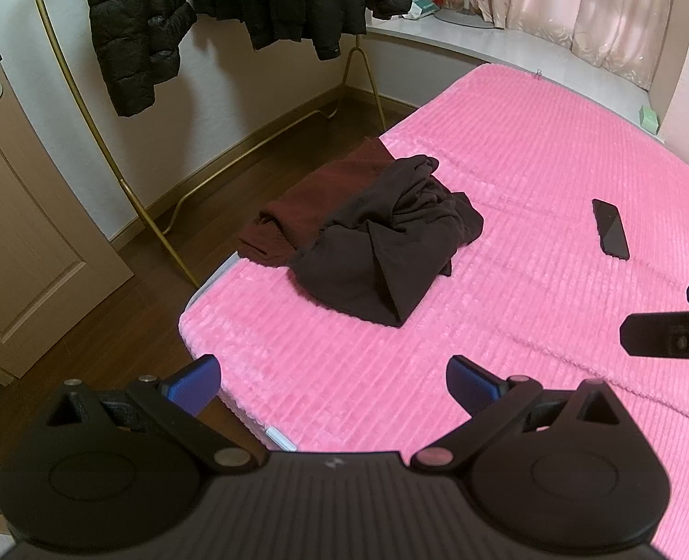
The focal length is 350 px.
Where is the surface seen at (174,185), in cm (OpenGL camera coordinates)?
(-75.0, 41.5, -135.4)

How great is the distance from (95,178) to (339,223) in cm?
110.4

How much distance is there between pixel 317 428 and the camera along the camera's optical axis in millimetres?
432

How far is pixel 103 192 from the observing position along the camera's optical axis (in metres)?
1.088

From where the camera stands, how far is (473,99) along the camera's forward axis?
87.5cm

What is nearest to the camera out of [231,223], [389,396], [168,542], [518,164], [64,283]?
[168,542]

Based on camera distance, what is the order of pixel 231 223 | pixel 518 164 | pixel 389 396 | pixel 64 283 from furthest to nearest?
pixel 231 223 > pixel 64 283 > pixel 518 164 > pixel 389 396

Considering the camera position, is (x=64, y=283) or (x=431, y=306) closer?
(x=431, y=306)

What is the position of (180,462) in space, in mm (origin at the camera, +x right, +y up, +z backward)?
(-32, -36, -55)

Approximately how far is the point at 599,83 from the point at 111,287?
2284mm

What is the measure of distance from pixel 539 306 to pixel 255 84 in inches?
57.35

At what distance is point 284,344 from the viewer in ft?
1.638

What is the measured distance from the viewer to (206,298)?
0.545 metres

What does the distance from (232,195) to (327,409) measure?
117.7 cm

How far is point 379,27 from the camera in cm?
135.5

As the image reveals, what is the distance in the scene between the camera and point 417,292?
49.6cm

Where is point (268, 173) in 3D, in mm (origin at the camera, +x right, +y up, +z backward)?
(-334, 472, -1455)

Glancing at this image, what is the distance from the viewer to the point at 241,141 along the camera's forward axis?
4.907ft

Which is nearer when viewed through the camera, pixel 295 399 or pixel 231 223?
pixel 295 399

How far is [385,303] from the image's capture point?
50.9 cm

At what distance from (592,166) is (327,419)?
87.9cm

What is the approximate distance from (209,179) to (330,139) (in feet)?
1.981

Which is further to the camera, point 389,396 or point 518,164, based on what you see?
point 518,164
